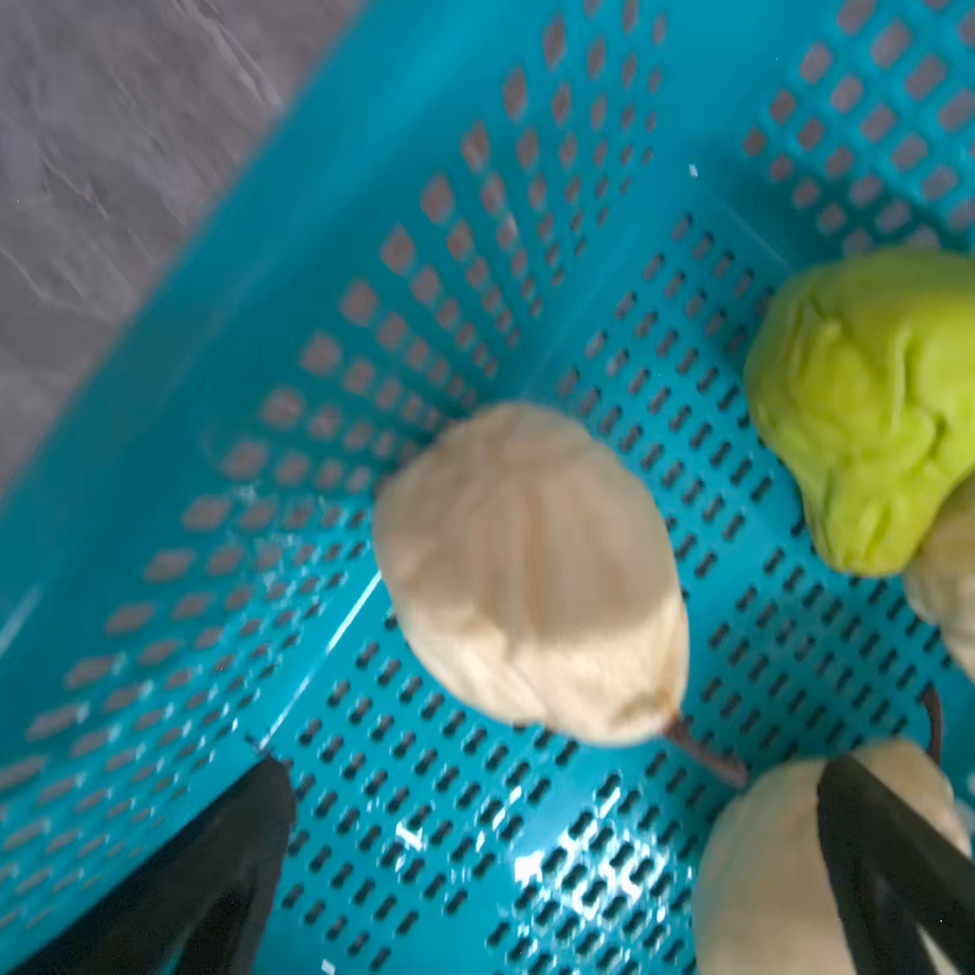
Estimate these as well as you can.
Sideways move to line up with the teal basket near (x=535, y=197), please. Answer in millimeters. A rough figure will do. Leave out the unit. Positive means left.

5

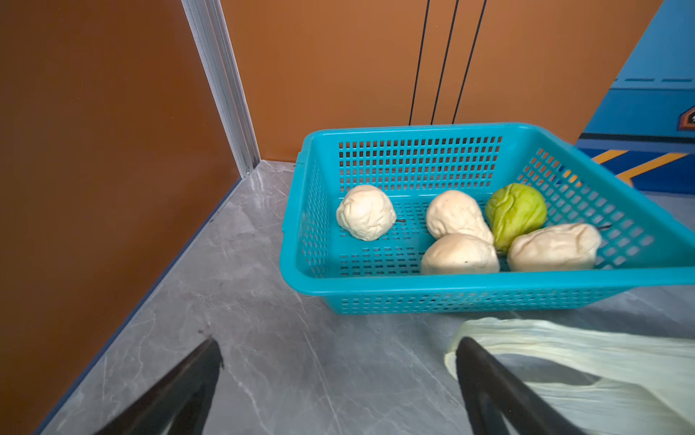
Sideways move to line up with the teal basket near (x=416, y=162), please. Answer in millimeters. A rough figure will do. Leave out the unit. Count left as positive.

-120

